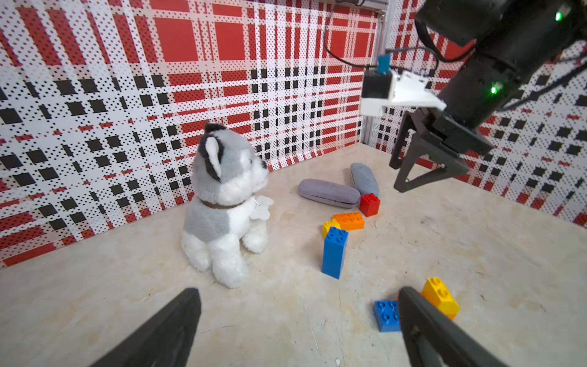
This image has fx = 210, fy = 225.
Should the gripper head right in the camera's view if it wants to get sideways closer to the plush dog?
no

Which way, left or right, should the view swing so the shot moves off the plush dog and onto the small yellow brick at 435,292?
right

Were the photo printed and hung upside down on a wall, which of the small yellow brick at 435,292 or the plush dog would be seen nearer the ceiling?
the small yellow brick

